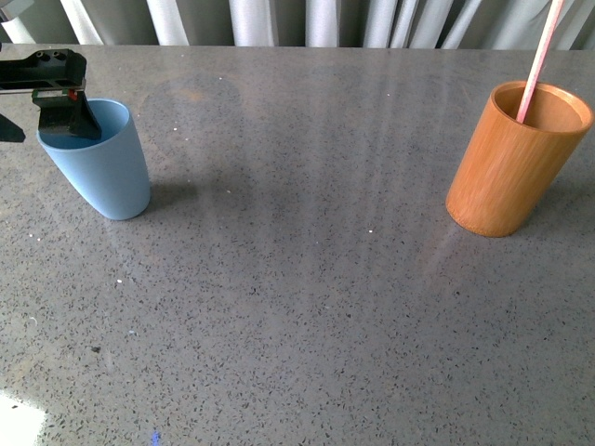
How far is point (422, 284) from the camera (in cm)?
34.8
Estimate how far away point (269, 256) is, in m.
0.363
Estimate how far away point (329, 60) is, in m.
0.624
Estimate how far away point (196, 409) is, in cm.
27.5
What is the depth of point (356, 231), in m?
0.386
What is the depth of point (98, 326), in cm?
31.6
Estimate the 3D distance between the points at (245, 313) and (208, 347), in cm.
4.2
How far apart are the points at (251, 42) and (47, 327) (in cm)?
55.3
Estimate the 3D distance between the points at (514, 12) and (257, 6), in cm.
43.9
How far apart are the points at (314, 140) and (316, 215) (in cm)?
13.3
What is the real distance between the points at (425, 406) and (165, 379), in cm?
20.4
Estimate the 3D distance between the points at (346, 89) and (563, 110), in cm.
30.7
